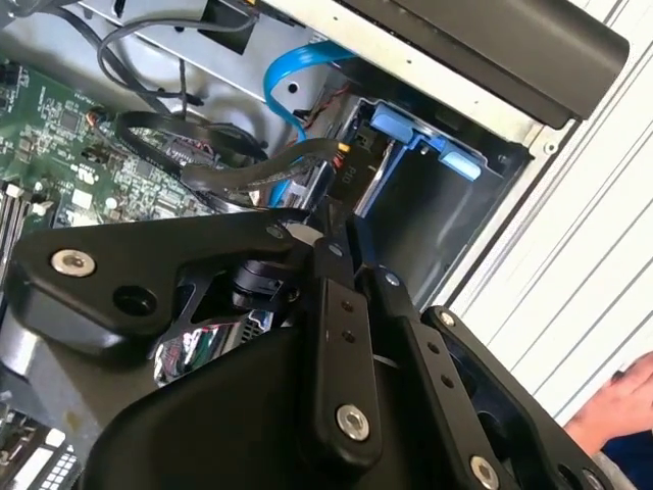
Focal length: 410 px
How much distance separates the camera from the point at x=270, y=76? It's about 15.0 centimetres away.
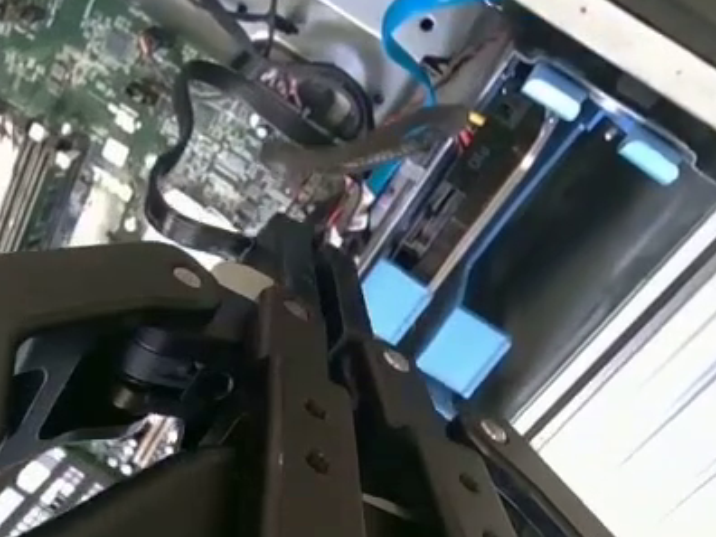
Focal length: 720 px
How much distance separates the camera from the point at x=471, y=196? It's about 22.1 centimetres away.
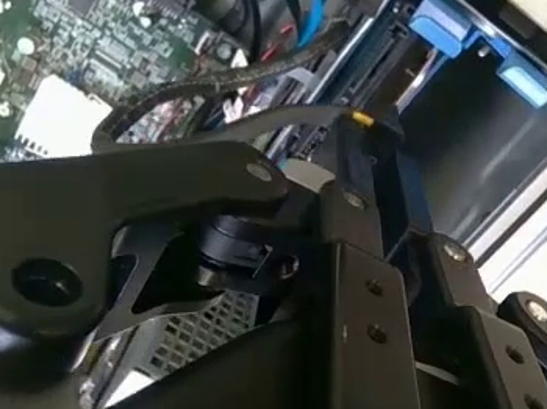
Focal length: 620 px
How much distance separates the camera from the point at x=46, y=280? It's about 7.7 centimetres away.
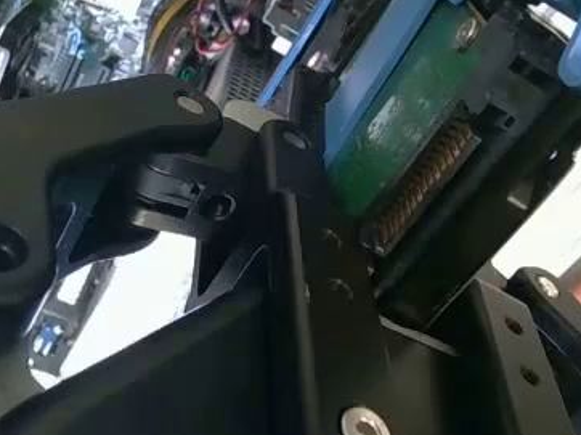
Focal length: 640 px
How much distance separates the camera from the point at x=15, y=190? It's about 7.6 centimetres away.
